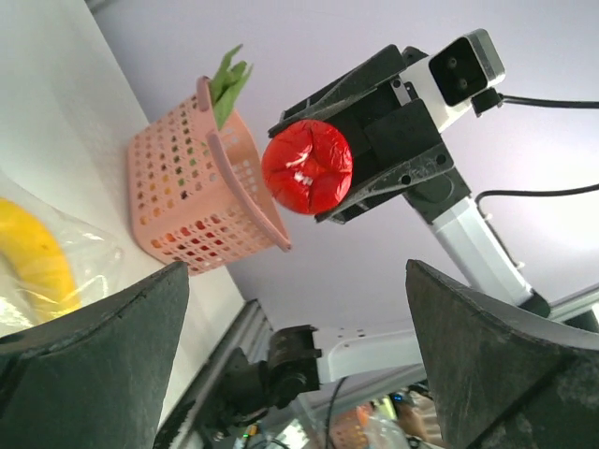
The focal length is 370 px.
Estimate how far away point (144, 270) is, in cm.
48.5
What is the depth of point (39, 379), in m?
0.064
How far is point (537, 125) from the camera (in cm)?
72.1
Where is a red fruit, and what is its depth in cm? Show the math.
Location: (306, 159)
Endpoints: (284, 130), (335, 206)
Span in pixels = sqrt((335 - 284)^2 + (206 - 130)^2) = 92 px
Actual span: about 5.5 cm
Depth = focal length * actual span / span in pixels = 370 * 5.5 / 92 = 22.1 cm
